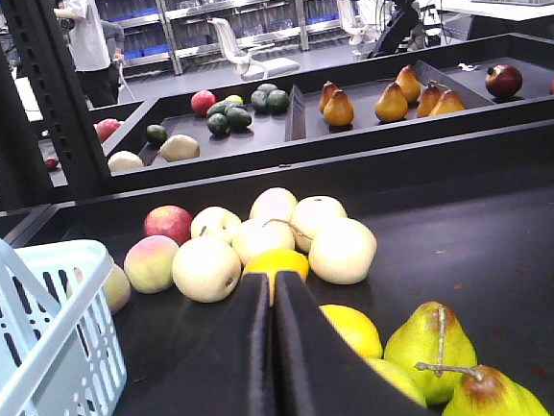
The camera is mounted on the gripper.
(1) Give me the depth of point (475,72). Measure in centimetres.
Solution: approx. 140.5 centimetres
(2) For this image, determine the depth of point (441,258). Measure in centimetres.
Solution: approx. 61.1 centimetres
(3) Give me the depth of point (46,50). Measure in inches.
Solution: approx. 29.5 inches
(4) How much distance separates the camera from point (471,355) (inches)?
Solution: approx. 16.0 inches
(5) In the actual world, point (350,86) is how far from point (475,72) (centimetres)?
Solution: approx. 36.5 centimetres
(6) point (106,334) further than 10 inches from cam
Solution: yes
